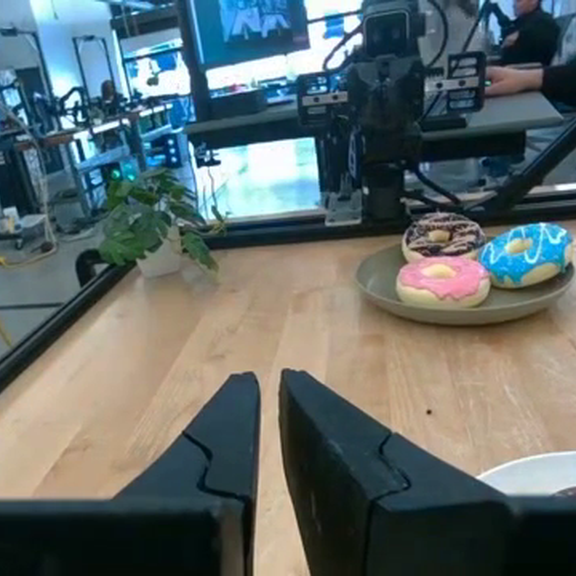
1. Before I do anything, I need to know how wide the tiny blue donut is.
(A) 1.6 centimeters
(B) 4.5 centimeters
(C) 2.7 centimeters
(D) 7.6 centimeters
D
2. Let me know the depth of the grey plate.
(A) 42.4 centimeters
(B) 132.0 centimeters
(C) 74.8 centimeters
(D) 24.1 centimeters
A
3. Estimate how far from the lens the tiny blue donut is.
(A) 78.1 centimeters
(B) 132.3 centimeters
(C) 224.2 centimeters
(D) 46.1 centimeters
D
